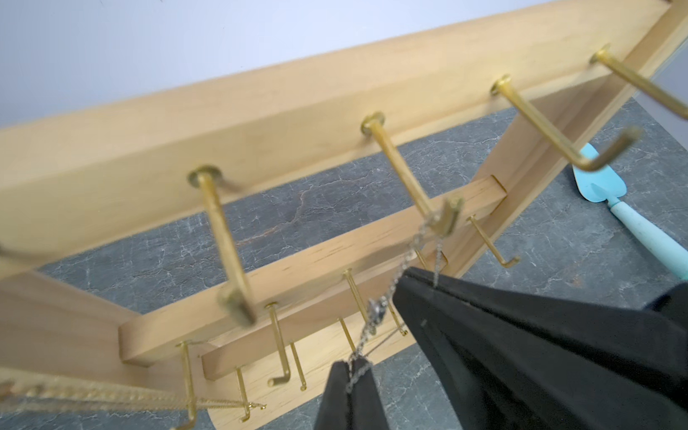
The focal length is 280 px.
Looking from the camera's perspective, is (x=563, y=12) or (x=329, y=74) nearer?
(x=329, y=74)

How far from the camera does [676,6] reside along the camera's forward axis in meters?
0.091

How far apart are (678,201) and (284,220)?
0.553 m

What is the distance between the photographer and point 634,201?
39.8 centimetres

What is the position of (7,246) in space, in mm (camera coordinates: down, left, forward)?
(5, 62, 52)

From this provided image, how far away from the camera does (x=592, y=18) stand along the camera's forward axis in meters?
0.082

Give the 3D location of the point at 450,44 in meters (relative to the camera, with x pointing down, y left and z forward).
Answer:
(-0.039, -0.026, 0.070)

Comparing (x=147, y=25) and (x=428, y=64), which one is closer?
(x=428, y=64)

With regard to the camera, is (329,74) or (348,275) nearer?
(329,74)

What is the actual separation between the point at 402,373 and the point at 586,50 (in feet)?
0.892

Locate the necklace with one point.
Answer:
[375,312]

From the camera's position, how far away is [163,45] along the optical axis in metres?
0.370

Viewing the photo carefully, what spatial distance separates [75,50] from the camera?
0.356m

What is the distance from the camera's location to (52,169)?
0.046 m

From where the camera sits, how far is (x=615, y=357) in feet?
0.235

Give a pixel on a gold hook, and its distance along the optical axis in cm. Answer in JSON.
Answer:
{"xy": [398, 165], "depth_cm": 6.1}

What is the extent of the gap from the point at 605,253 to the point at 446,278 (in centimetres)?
38.9

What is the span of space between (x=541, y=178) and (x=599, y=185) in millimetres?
362

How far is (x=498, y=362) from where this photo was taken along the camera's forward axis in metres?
0.077
